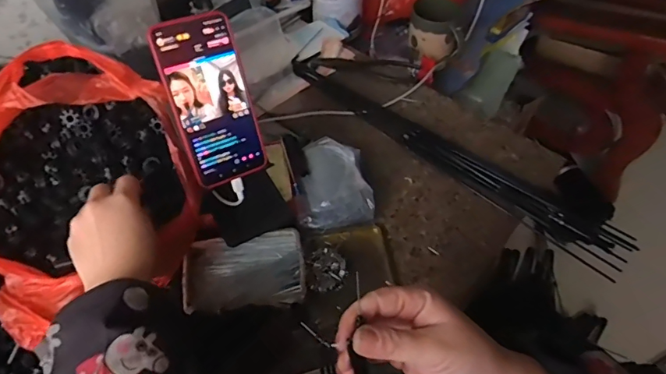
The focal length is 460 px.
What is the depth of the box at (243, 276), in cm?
51.2
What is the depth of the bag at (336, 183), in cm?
58.3
